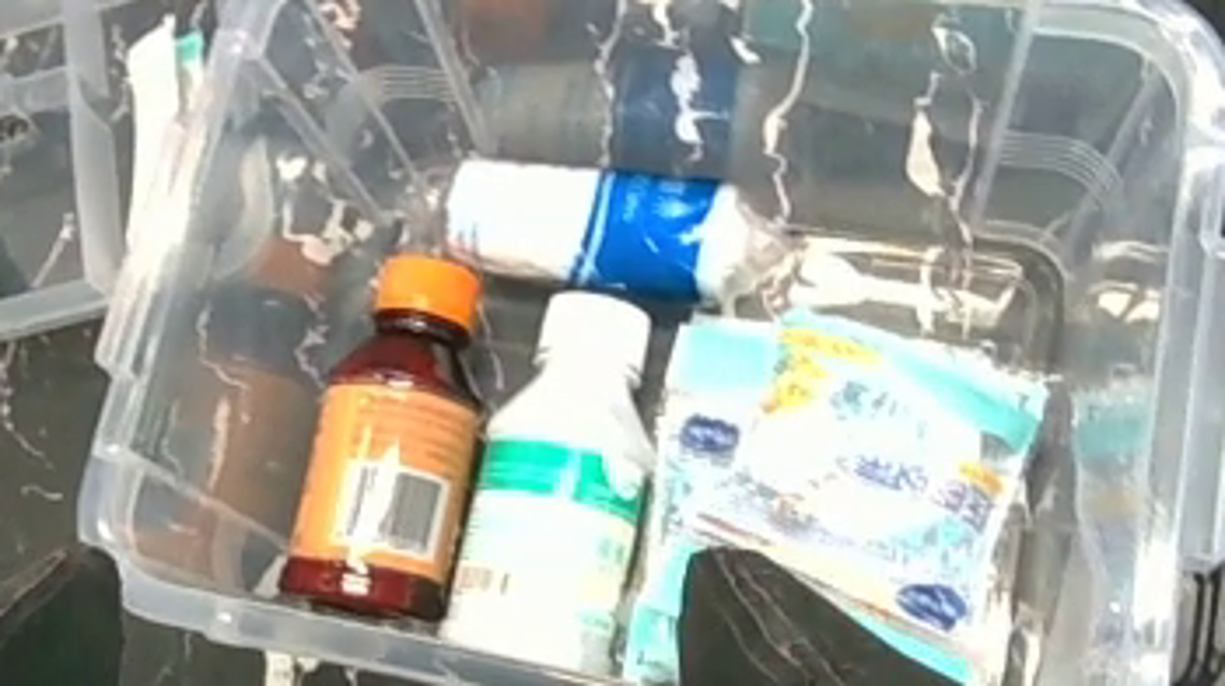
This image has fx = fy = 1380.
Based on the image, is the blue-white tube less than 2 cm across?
no
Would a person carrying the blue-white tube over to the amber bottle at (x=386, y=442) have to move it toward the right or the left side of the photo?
left
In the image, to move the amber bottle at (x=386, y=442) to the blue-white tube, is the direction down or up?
up
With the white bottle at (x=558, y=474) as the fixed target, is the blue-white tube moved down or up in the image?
down
